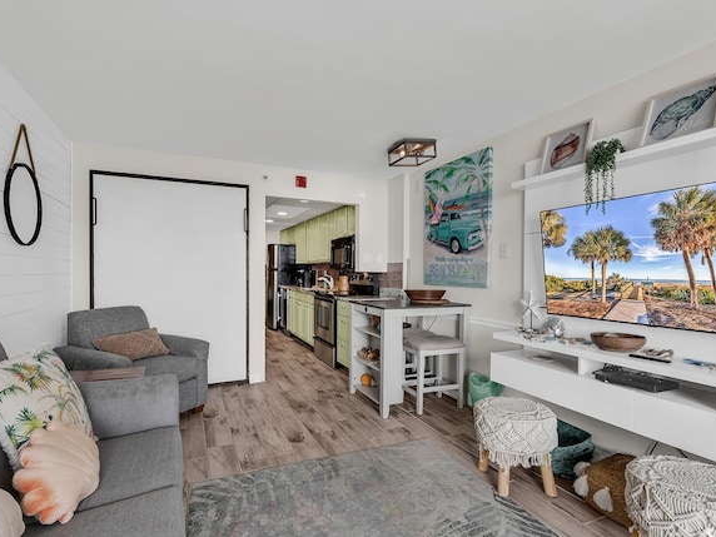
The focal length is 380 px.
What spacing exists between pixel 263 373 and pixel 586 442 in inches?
116

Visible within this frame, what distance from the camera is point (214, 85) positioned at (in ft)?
7.65

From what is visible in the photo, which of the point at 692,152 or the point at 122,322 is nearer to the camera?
the point at 692,152

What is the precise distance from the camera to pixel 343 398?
358 centimetres

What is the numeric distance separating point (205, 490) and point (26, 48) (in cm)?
254

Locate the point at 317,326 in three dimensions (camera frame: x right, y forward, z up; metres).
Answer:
(-0.58, 5.25, -0.80)

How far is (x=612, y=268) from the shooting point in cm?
232

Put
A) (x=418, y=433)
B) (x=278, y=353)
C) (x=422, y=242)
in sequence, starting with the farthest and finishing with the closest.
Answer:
1. (x=278, y=353)
2. (x=422, y=242)
3. (x=418, y=433)

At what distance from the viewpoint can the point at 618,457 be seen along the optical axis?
2134 millimetres

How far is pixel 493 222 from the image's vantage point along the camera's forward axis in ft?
10.7

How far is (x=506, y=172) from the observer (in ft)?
10.4

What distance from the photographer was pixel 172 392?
1851mm

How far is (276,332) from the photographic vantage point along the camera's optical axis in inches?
285

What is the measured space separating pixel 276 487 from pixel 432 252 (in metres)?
2.64

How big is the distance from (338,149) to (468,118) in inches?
47.8

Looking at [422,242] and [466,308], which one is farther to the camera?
[422,242]

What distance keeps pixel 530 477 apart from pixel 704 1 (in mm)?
2502

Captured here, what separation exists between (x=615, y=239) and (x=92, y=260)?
405 centimetres

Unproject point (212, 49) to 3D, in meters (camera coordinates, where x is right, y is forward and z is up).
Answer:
(-0.77, 1.94, 1.15)

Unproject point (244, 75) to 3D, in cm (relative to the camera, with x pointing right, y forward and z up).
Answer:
(-68, 222, 115)

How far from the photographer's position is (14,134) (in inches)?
87.1

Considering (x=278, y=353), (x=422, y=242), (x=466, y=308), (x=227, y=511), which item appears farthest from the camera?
(x=278, y=353)

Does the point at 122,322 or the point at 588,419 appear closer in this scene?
the point at 588,419
